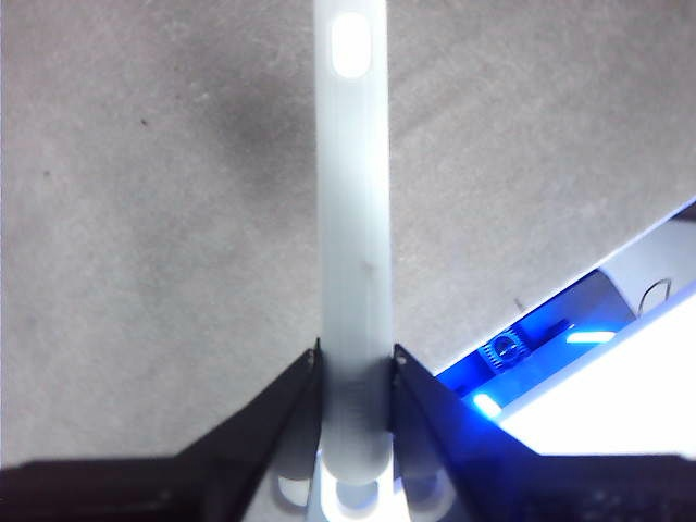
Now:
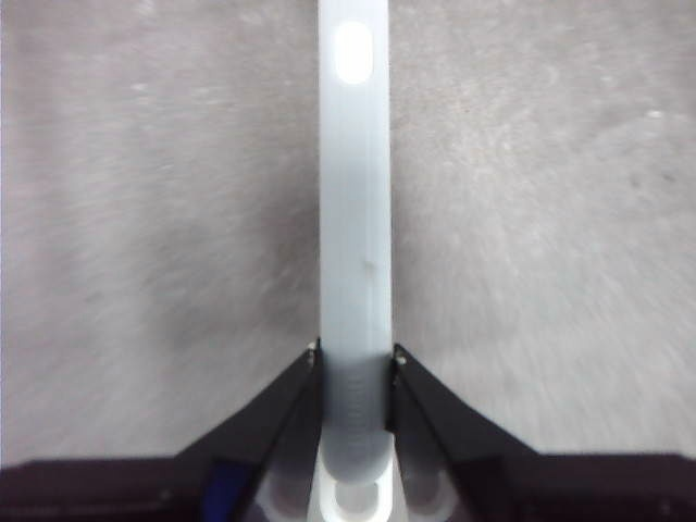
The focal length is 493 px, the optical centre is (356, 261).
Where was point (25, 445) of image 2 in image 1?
[147, 243]
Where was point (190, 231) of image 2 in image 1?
[189, 46]
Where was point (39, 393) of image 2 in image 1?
[138, 206]
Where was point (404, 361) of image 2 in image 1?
on the gripper
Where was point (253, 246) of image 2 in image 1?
[245, 39]
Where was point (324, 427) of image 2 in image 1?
moved
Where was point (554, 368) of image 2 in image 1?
[519, 45]
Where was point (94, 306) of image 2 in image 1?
[145, 131]
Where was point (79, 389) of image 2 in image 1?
[166, 193]
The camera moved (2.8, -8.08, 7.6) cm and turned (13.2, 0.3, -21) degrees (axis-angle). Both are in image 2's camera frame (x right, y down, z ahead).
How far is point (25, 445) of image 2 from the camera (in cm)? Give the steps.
Match in image 1: (147, 243)
Lens distortion: small
Without the rotation = (147, 243) rotated by (-13.2, -0.3, 21) degrees = (144, 280)
Parallax in y = 280 - 445 = -165 px
Pixels from centre = 280 - 261 = 19 px
Depth = (focal length * move down - pixels from centre * move ahead) / parallax = (493 * (-8.08) - 19 * 7.6) / (-165) = (-3983.44 - 144.4) / (-165) = -4127.84 / (-165) = 25.0 cm
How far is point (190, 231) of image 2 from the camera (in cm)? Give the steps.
Match in image 1: (189, 46)
Lens distortion: small
Without the rotation = (189, 46) rotated by (-13.2, -0.3, 21) degrees = (261, 127)
Parallax in y = 127 - 231 = -104 px
Pixels from centre = 127 - 261 = -134 px
Depth = (focal length * move down - pixels from centre * move ahead) / parallax = (493 * (-8.08) - (-134) * 7.6) / (-104) = (-3983.44 - (-1018.4)) / (-104) = -2965.04 / (-104) = 28.5 cm
